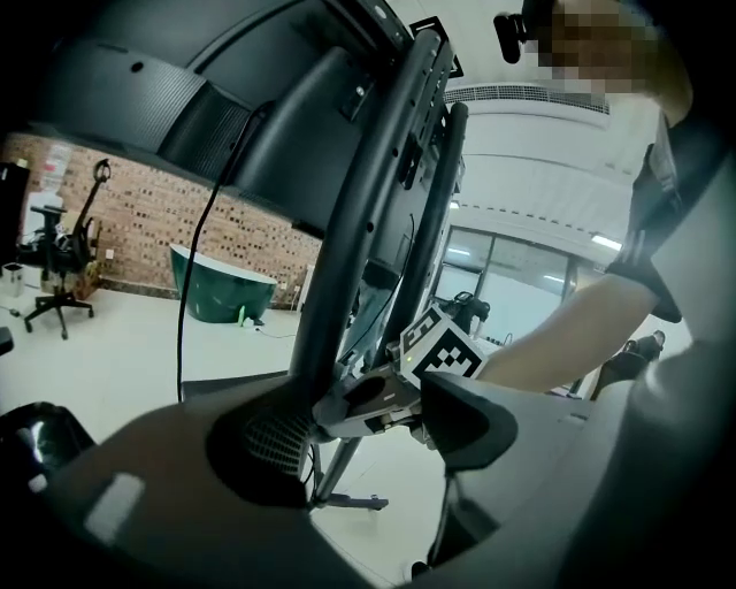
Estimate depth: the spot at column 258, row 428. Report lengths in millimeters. Around 46 millimeters.
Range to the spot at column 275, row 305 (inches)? Estimated at 106.0 inches.
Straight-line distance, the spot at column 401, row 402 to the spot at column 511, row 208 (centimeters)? Approximately 380.9 centimeters.
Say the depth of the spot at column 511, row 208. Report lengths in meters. Somewhere near 2.432 meters.
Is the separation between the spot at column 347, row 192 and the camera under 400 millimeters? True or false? True
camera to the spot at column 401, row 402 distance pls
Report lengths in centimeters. 13.9 centimeters, roughly.
